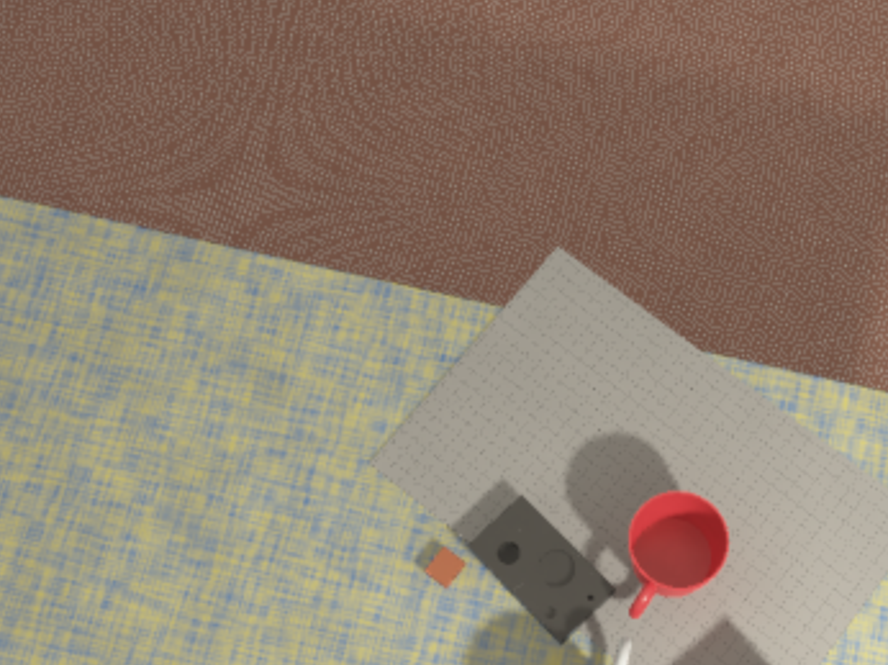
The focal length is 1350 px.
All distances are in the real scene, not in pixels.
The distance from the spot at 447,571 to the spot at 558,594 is 9.3 centimetres.
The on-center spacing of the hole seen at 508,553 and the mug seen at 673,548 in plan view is 13.4 centimetres.
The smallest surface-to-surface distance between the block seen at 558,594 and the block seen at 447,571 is 1.0 centimetres.
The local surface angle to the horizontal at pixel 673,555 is 0 degrees.
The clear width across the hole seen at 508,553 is 1.9 centimetres.
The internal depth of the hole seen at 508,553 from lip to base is 1.5 centimetres.
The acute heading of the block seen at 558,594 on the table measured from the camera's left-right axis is 47 degrees.
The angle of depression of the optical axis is 69 degrees.
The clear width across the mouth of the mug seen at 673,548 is 7.5 centimetres.
